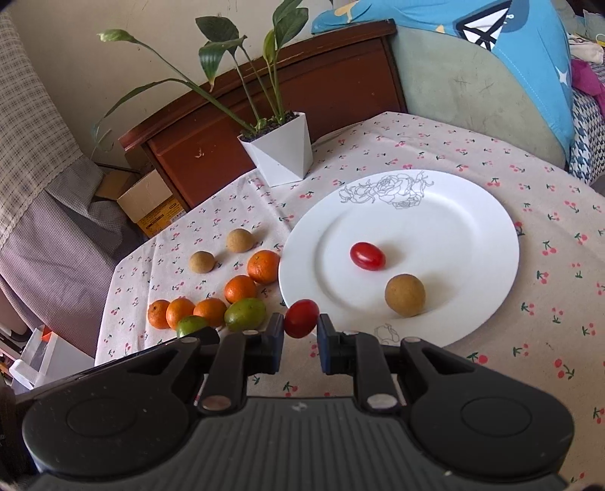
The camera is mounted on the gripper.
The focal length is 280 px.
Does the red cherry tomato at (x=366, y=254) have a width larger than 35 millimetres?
no
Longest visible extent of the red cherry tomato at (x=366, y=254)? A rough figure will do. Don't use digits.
twenty-nine millimetres
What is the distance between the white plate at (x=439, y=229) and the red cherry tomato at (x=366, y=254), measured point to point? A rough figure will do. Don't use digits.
seventy-two millimetres
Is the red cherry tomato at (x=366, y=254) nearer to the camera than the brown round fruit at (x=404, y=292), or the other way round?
the brown round fruit
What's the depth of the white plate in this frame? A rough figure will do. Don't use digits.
two hundred eighteen millimetres
